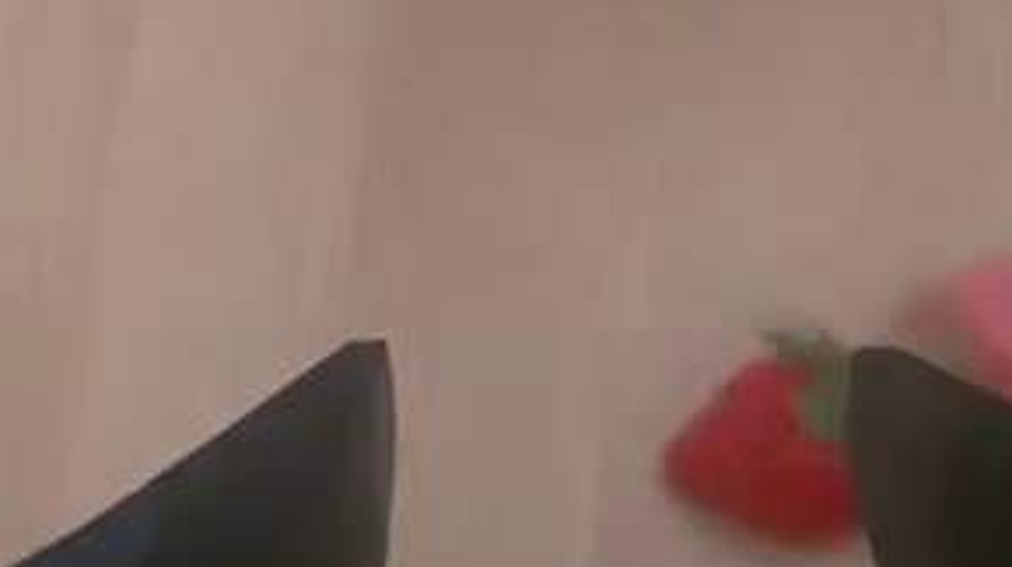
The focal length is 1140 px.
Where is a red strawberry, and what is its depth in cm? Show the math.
Location: (758, 463)
Edge pixels: (753, 362), (764, 537)
Apparent size = sqrt((764 - 753)^2 + (537 - 362)^2) = 175 px
True size ≈ 3.0 cm
Distance = focal length * true size / apparent size = 1140 * 3.0 / 175 = 19.5 cm
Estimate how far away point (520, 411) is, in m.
0.21
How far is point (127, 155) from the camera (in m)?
0.23
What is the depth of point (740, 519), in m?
0.19
